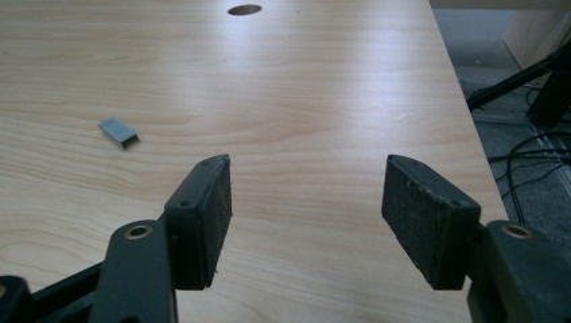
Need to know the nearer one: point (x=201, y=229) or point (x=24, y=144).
Point (x=201, y=229).
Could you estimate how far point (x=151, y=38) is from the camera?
About 37 centimetres.
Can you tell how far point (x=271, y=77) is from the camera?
About 26 centimetres.
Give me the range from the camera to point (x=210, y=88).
About 26 centimetres.
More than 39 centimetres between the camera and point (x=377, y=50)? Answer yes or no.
No.
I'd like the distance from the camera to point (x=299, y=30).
About 34 centimetres.
